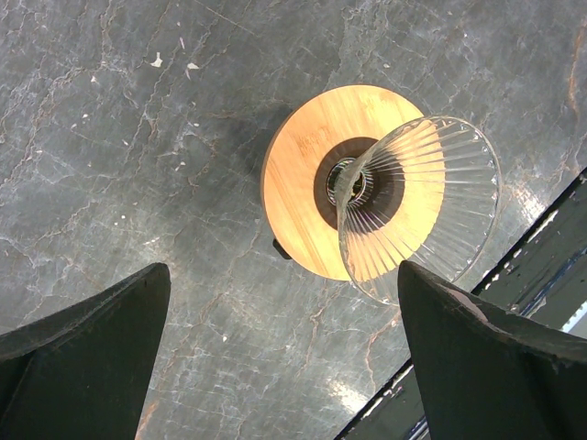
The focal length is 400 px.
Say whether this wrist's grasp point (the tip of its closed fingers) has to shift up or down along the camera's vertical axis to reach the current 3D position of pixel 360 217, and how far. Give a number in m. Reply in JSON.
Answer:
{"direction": "up", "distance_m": 0.021}

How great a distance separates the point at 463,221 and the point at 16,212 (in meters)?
0.304

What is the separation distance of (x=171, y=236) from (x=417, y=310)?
232 mm

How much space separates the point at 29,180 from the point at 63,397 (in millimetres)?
255

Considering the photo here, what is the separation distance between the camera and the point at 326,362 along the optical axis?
1.222 ft

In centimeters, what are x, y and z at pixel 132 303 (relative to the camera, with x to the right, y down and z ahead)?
(-4.6, 2.4, 11.1)

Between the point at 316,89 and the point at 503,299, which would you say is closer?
the point at 316,89

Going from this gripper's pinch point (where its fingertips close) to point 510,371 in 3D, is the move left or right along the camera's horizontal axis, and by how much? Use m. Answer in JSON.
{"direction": "right", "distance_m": 0.045}

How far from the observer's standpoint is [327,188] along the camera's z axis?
0.785 ft

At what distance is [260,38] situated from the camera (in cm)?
30.2

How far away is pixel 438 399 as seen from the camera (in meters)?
0.109

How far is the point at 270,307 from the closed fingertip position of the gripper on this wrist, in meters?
0.206

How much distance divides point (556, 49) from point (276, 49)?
27.0cm

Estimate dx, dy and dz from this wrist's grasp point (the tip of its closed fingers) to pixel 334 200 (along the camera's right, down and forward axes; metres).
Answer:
(0.029, -0.031, 0.089)

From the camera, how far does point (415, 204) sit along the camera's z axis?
257mm

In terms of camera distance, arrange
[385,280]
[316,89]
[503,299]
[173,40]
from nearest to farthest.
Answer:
[385,280], [173,40], [316,89], [503,299]

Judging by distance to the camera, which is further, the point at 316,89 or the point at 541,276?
the point at 541,276

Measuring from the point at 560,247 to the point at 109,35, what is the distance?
1.521ft

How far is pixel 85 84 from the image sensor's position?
0.907 ft

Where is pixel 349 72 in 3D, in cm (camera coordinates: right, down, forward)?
(4.6, -12.1, 32.5)

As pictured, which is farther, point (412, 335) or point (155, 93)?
point (155, 93)

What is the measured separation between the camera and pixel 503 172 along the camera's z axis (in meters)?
0.388

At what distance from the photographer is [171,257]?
0.316m

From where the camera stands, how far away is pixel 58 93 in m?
0.273

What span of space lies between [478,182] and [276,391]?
259 mm

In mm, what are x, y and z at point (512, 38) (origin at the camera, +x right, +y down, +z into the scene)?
(197, -164, 359)

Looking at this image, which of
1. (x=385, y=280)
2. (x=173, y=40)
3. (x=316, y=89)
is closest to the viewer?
(x=385, y=280)
